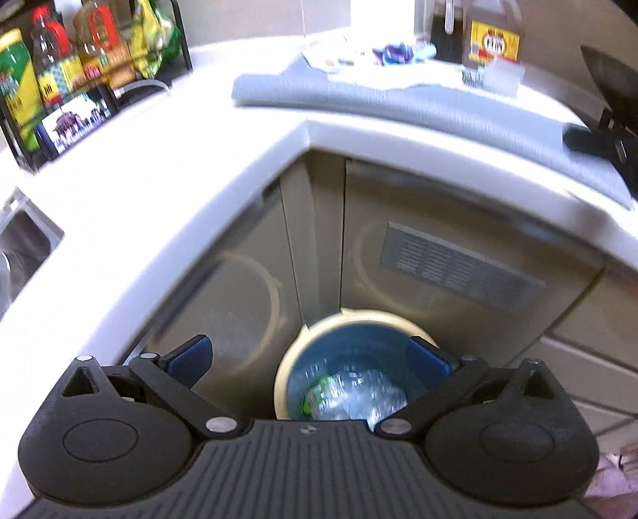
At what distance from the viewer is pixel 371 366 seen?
2.043 ft

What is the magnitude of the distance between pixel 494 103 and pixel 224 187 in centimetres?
36.0

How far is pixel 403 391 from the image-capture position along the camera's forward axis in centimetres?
58.4

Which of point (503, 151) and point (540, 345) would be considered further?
point (540, 345)

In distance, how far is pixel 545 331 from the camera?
0.35 metres

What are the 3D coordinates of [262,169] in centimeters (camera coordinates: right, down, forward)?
(-4.7, -9.2, 25.5)

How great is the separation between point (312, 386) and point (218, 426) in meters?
0.60

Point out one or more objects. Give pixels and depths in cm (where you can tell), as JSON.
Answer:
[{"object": "sink", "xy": [24, 247]}, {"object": "green scrap", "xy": [315, 395], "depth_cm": 60.8}, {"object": "big yellow-labelled bottle", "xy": [494, 36]}, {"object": "grey mat", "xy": [399, 100], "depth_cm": 25.1}, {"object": "white L-shaped counter", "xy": [159, 179], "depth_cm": 22.7}]

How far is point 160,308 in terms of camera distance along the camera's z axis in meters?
0.20

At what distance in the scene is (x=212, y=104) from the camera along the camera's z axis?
1.128 feet

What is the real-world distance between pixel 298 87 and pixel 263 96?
0.04 m

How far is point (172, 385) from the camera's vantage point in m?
0.08

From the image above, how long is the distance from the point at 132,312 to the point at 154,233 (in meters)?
0.06

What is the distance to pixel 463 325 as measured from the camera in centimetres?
44.0

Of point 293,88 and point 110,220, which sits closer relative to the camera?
point 110,220

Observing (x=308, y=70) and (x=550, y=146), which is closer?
(x=550, y=146)

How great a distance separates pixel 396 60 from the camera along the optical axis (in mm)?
399

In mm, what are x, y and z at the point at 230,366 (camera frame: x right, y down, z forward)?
(-104, 117, 344)
